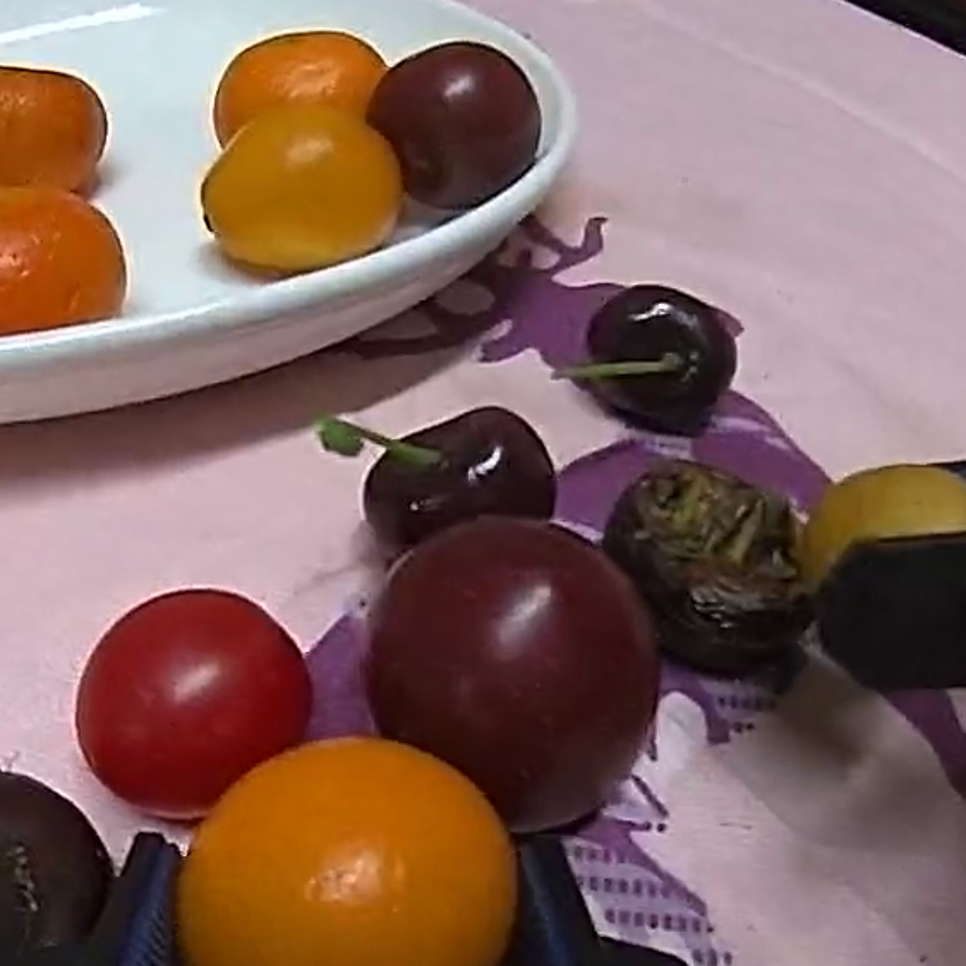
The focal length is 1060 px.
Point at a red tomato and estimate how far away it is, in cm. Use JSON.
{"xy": [191, 700], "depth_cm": 12.9}
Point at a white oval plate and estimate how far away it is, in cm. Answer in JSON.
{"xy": [84, 11], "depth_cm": 31.6}
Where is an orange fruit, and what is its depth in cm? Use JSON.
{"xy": [345, 903], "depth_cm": 10.3}
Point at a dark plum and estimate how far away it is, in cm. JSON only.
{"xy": [513, 671], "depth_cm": 12.3}
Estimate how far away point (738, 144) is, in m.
0.29
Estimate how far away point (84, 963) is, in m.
0.10
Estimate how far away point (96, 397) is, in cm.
17.2
